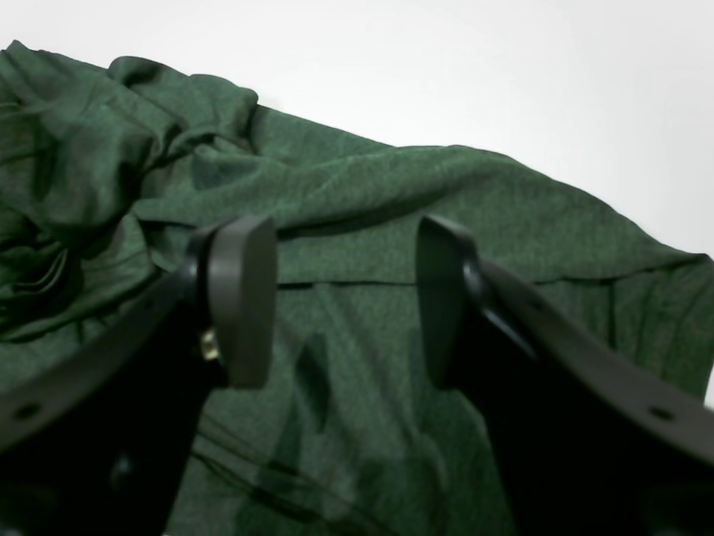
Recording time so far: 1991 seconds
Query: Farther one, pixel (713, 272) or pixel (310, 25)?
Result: Pixel (310, 25)
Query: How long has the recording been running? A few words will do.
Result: 1991 seconds
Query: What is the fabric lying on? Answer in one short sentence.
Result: The fabric is lying on a plain white surface.
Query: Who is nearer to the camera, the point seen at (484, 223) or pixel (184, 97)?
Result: The point seen at (484, 223)
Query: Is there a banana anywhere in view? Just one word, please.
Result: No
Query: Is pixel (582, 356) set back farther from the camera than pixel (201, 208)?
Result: No
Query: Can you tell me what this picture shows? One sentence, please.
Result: A robot gripper's two dark, blurry fingers are held over a crumpled dark green cloth on a white surface.
